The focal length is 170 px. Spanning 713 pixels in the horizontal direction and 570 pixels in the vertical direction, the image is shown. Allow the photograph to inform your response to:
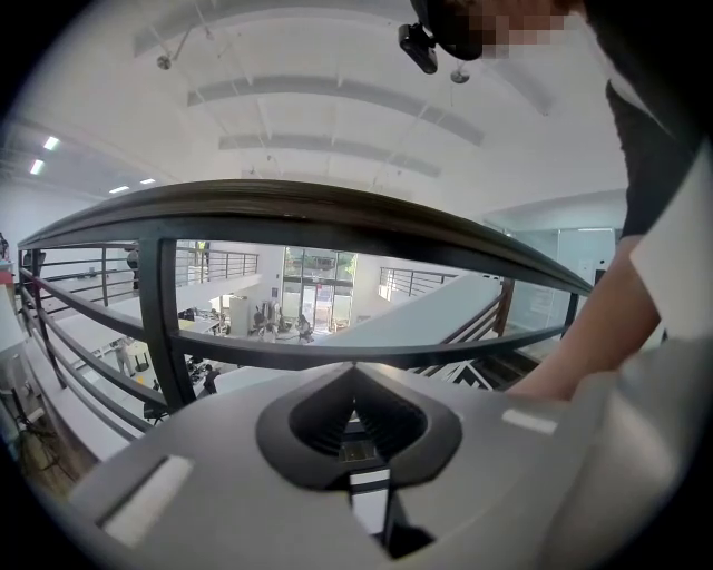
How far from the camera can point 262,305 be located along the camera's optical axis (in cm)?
716.5

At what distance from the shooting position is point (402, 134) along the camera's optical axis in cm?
257.5

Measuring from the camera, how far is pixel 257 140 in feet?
9.11

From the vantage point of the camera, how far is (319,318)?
8.10 m

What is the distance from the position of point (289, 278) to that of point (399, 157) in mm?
6489

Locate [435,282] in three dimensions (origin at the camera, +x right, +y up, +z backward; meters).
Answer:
(2.013, 0.066, -4.056)

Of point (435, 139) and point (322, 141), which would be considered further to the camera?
point (322, 141)

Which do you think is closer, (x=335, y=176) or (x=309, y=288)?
(x=335, y=176)

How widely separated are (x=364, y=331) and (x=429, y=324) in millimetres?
802

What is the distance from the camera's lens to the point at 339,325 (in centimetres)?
827.7

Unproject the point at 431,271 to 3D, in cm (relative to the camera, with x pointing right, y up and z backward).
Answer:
(203.0, 36.7, -428.2)

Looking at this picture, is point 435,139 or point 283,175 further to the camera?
point 283,175

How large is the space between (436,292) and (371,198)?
1964mm

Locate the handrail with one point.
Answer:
(333, 215)

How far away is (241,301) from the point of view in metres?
6.88

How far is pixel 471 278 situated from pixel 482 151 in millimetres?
2556

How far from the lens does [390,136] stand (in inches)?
106.25

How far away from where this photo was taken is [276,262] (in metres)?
7.21
